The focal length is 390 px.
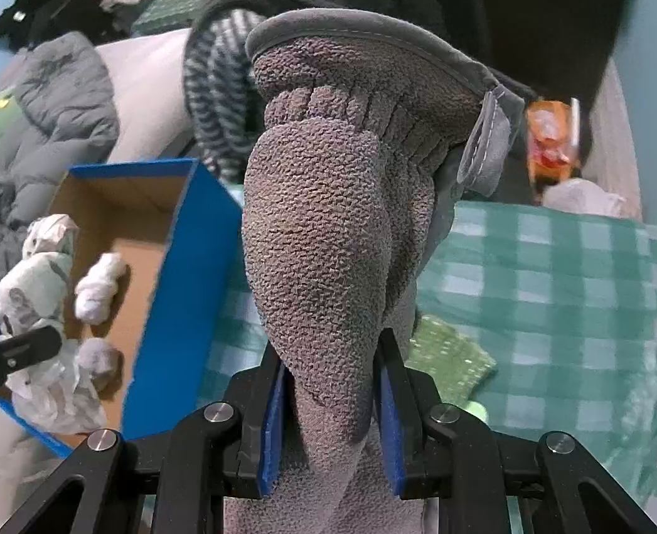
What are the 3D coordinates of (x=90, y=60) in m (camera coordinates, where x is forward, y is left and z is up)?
(1.099, 0.902, 0.758)

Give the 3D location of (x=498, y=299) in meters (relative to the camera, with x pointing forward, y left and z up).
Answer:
(0.335, -0.157, -0.032)

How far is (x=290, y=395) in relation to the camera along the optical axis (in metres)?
0.100

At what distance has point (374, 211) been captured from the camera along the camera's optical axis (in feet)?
0.322

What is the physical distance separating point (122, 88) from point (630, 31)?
1.508m

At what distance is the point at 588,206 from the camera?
0.638 metres

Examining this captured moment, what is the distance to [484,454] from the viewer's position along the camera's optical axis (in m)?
0.065

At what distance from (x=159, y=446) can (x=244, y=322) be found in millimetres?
321

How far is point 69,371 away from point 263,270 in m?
0.186

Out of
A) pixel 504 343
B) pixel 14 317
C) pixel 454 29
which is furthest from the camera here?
pixel 454 29

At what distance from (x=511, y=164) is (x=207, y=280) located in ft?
1.332

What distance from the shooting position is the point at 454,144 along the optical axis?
0.111 metres

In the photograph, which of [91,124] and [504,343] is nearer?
[504,343]

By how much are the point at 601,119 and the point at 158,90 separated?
4.304ft

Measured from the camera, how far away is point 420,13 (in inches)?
16.50

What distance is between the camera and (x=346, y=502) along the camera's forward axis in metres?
0.104

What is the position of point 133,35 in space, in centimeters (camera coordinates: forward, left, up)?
(155.3, 101.4, 117.6)

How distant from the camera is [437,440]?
7.4cm

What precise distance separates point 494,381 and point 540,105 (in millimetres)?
780

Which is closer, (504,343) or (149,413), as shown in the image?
(149,413)

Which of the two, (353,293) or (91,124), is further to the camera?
(91,124)

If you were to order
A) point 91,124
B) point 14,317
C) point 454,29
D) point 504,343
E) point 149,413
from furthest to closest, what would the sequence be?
1. point 91,124
2. point 454,29
3. point 504,343
4. point 149,413
5. point 14,317

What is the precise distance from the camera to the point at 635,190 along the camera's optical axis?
62.0 cm
